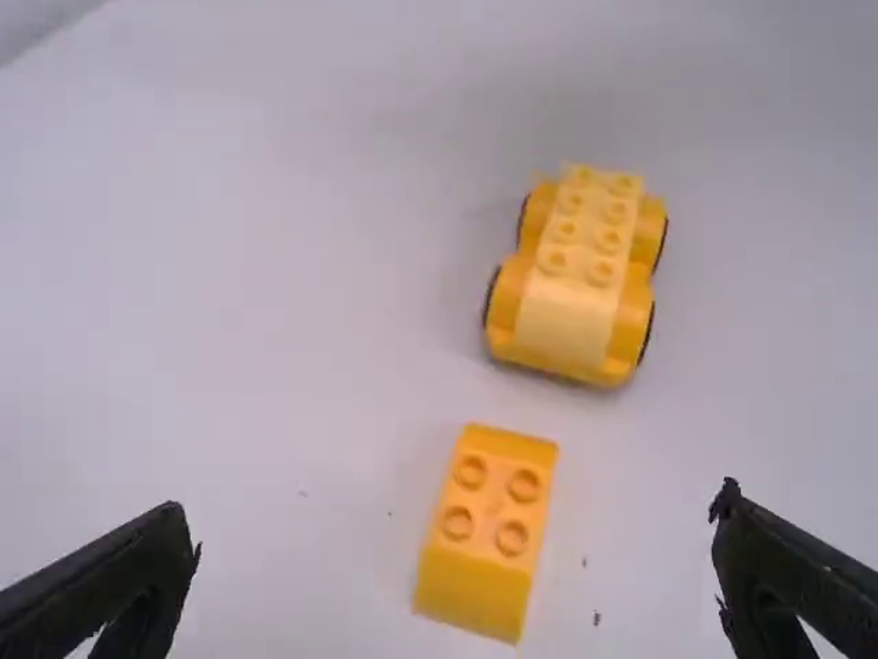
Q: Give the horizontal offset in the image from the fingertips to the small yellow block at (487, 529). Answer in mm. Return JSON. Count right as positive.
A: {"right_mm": 10}
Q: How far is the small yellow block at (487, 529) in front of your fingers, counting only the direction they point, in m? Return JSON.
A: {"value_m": 0.042}
